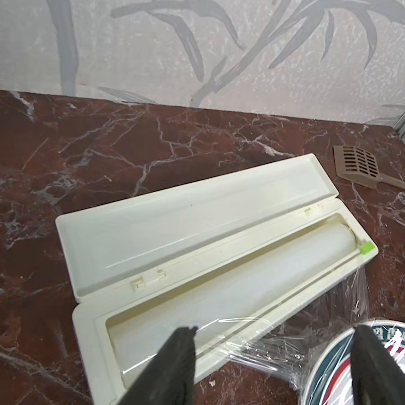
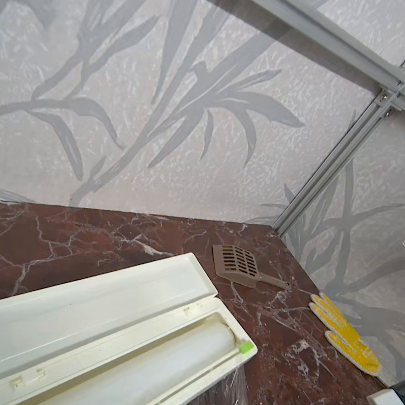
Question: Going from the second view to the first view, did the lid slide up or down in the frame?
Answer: Up

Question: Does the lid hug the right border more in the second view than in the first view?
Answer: No

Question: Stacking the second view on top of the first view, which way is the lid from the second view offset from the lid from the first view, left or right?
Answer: Left

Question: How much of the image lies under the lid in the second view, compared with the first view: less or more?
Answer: Less

